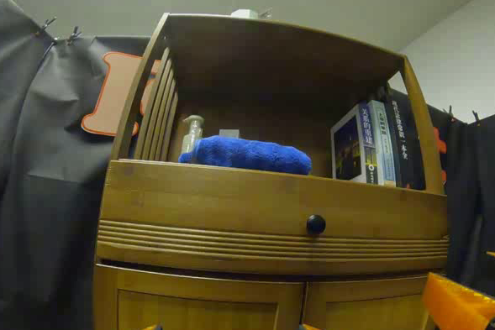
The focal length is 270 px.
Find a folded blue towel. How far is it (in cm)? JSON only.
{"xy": [249, 154], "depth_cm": 38.3}
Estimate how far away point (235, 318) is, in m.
0.310
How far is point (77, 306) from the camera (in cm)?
61.4
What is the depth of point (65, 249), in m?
0.617
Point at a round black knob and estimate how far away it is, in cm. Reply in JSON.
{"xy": [315, 224], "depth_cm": 32.6}
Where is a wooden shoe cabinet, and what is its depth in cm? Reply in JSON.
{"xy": [274, 222], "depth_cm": 33.6}
